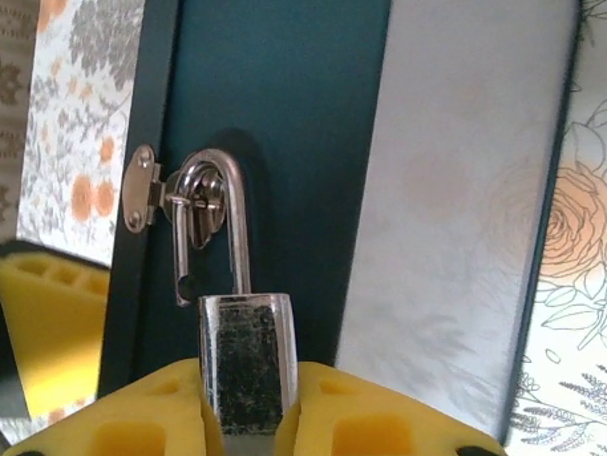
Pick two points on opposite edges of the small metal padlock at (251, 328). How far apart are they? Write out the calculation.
True size ≈ 1.4 cm
Endpoints: (201, 337), (293, 322)
Size in pixels = √((293 - 201)² + (337 - 322)²) = 93 px
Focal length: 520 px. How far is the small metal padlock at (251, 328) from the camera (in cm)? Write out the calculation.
Distance = focal length × true size / size in pixels = 520 × 1.4 / 93 = 7.8 cm
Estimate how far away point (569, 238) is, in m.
0.177
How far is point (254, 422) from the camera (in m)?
0.074
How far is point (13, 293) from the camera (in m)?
0.167
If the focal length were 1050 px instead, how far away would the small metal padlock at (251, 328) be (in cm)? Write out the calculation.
Distance = focal length × true size / size in pixels = 1050 × 1.4 / 93 = 15.8 cm
